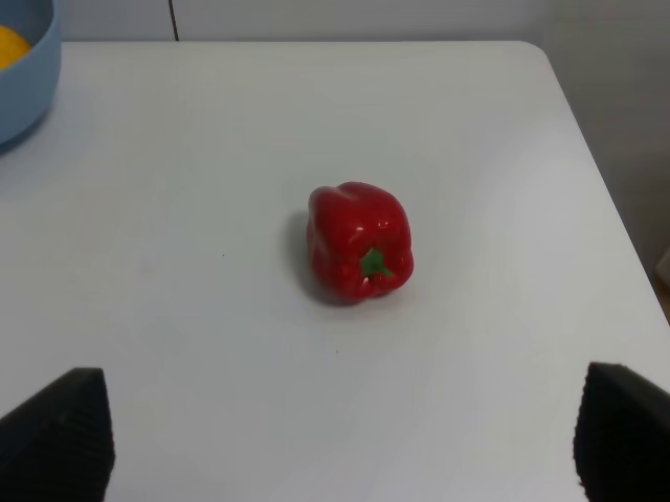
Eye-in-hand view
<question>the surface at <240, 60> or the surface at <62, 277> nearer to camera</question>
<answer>The surface at <62, 277></answer>
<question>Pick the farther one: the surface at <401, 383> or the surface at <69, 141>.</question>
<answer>The surface at <69, 141></answer>
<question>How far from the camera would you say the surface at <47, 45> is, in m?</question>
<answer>0.48 metres</answer>
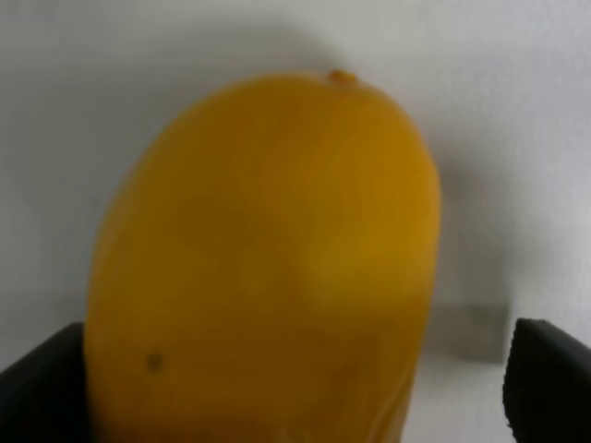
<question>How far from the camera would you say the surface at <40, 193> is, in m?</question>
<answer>0.13 metres</answer>
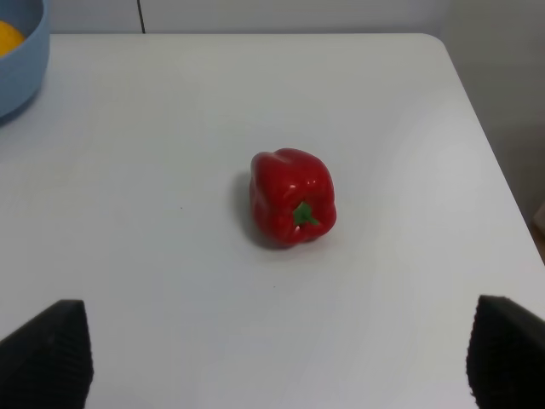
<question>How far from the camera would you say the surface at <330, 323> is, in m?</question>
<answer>0.41 metres</answer>
